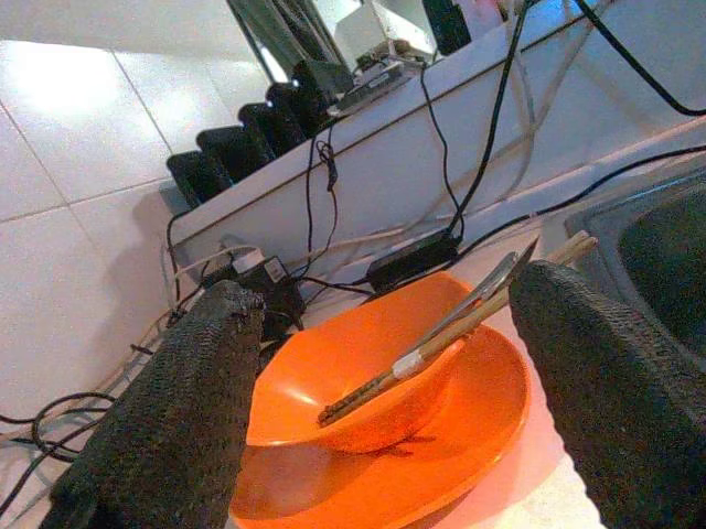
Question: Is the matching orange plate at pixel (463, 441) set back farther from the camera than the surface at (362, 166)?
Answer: No.

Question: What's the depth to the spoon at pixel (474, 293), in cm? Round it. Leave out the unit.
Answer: 27

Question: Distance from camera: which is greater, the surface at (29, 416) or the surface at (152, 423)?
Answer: surface at (29, 416)

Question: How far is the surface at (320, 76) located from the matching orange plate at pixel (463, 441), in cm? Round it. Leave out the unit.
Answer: 57

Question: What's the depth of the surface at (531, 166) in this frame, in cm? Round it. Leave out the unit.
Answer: 56

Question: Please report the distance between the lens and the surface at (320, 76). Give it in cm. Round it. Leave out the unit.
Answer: 66

